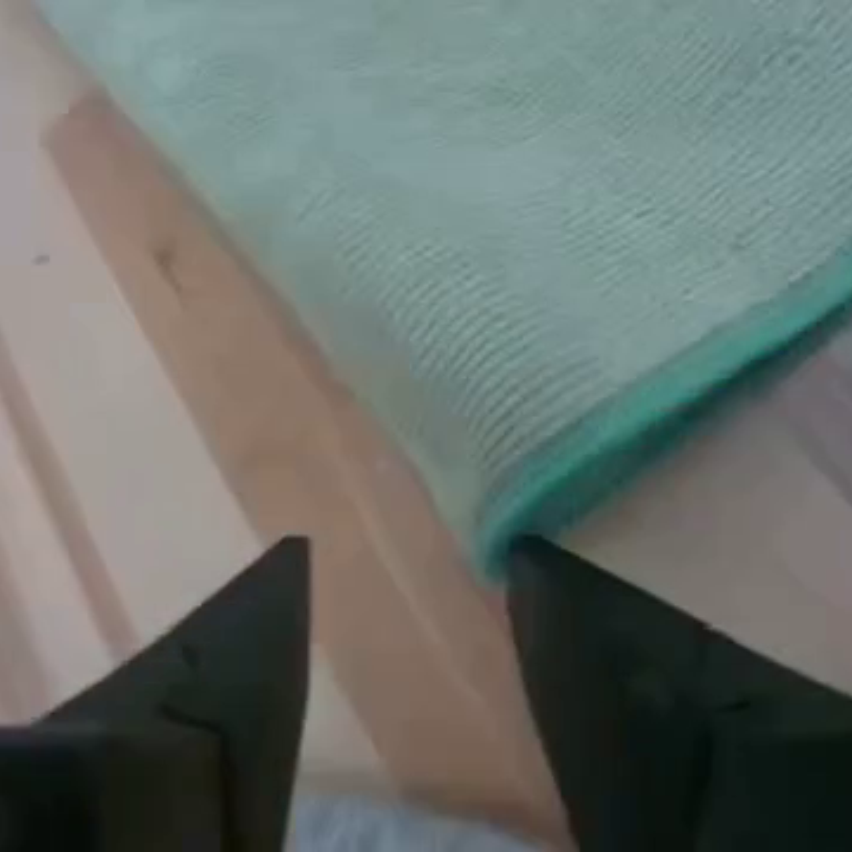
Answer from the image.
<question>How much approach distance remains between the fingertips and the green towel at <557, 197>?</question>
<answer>Approx. 4.8 centimeters.</answer>
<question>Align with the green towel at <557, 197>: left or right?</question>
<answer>Easy: right.</answer>
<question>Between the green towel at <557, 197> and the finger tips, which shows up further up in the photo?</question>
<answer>In the photo, the green towel at <557, 197> appears further up.</answer>
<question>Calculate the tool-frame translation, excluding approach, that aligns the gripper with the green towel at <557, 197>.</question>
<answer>Move the gripper 2.9 centimeters right and 4.6 centimeters up.</answer>
